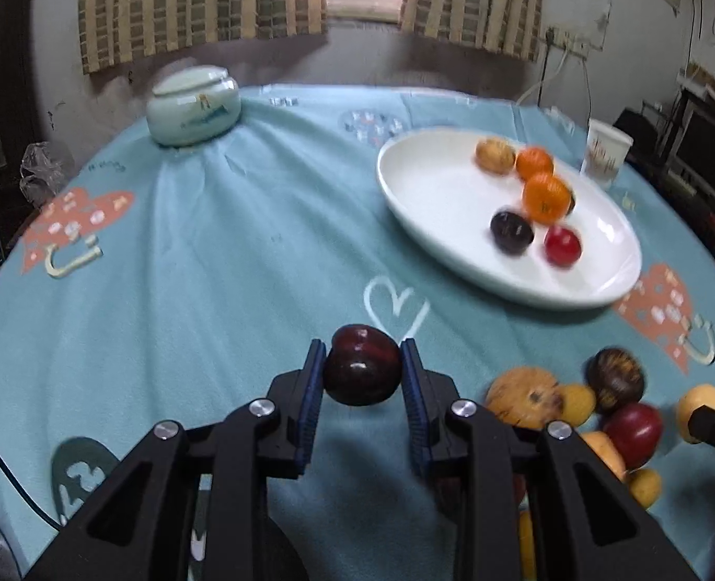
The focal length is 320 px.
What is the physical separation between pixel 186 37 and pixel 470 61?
0.907 meters

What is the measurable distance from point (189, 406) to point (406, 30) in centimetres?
95.8

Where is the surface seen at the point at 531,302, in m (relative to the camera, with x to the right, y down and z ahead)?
(0.107, 0.009, 0.177)

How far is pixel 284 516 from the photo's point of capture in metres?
0.113

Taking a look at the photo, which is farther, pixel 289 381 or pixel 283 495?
pixel 283 495

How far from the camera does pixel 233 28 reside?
23.35 inches

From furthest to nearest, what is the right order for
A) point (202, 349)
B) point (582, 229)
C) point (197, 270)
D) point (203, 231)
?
1. point (582, 229)
2. point (203, 231)
3. point (197, 270)
4. point (202, 349)

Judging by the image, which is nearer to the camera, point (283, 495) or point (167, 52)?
point (283, 495)

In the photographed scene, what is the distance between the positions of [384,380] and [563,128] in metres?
0.630

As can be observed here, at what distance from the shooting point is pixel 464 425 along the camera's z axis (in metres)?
0.073

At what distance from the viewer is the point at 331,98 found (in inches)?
17.33

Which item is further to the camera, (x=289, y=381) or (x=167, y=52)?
(x=167, y=52)

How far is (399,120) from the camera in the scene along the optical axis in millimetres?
399

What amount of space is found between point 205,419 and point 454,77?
3.751 feet

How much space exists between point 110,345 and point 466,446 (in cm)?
19.9

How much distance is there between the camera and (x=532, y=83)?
2.816 feet

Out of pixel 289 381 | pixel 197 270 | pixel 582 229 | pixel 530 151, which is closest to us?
pixel 289 381

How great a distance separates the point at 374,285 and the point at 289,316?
0.187ft

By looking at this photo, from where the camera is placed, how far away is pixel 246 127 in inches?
14.57

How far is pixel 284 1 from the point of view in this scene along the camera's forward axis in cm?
58.0

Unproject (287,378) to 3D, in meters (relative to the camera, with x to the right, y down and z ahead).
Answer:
(-0.022, 0.028, 0.098)

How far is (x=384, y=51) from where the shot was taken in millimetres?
804

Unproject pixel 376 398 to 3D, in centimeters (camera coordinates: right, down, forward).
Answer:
(0.7, 3.9, 11.2)
